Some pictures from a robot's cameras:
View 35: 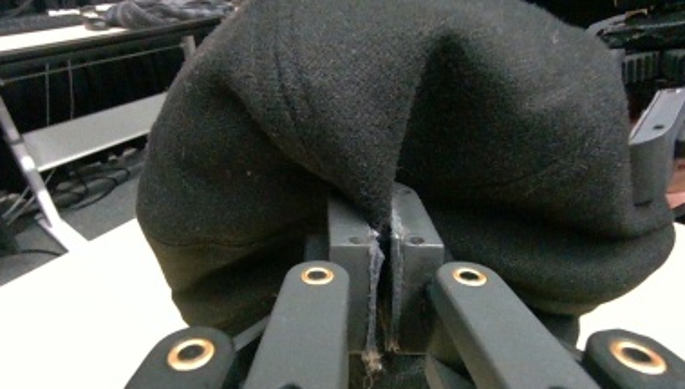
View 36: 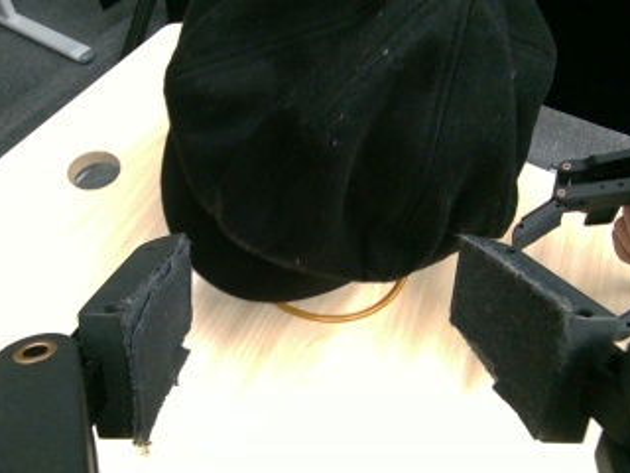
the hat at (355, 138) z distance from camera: 18.2 centimeters.
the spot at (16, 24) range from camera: 137.0 centimeters.
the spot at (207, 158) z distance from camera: 19.7 centimeters.
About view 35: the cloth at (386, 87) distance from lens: 8.2 centimeters.
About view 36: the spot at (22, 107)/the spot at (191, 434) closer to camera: The spot at (191, 434).
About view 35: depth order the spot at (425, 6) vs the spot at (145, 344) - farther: The spot at (145, 344).
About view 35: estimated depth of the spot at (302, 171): 10.0 centimeters.
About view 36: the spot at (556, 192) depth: 30.7 centimeters.
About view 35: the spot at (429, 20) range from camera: 8.2 centimeters.
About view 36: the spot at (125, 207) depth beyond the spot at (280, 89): 20.9 centimeters.
